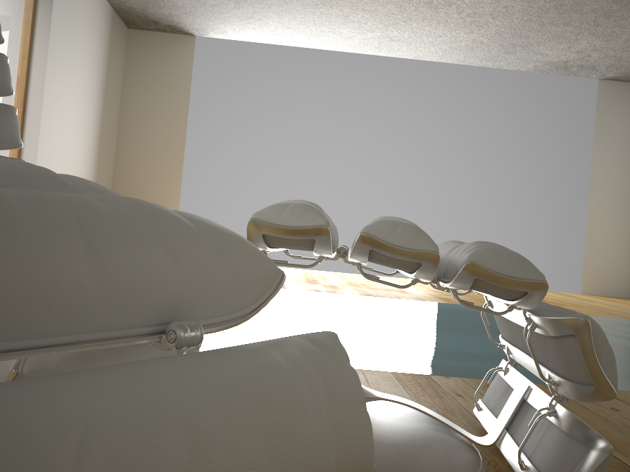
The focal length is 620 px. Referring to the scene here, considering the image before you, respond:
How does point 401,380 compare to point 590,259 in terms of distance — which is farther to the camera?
point 590,259

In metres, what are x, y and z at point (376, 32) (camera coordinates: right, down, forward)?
(0.62, -2.02, 6.16)

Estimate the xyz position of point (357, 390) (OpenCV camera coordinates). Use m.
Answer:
(0.03, 0.12, 0.48)

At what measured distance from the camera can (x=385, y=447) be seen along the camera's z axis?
1027 millimetres

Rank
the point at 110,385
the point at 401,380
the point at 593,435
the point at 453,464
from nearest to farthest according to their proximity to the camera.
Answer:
the point at 110,385, the point at 593,435, the point at 453,464, the point at 401,380

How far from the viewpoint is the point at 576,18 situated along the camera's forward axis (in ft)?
17.5

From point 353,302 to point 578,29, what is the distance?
362cm

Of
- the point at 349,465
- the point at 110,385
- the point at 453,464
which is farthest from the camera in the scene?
the point at 453,464

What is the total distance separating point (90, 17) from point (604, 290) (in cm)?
606

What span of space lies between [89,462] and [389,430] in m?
0.88

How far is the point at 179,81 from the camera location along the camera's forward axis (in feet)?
22.3

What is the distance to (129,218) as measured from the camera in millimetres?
440

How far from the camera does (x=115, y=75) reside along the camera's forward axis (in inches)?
254

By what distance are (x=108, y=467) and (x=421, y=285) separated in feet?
18.9

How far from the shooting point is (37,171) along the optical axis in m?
0.55

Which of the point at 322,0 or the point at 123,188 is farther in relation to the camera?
the point at 123,188

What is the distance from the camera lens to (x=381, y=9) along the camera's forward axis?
18.1ft

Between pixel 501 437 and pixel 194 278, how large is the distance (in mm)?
871

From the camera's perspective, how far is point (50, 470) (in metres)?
0.25

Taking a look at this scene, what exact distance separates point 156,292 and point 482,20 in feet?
18.8

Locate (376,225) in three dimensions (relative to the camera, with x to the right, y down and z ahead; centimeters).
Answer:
(9, -2, 93)

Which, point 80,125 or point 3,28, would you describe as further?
point 80,125

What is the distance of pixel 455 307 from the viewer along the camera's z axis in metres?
4.10
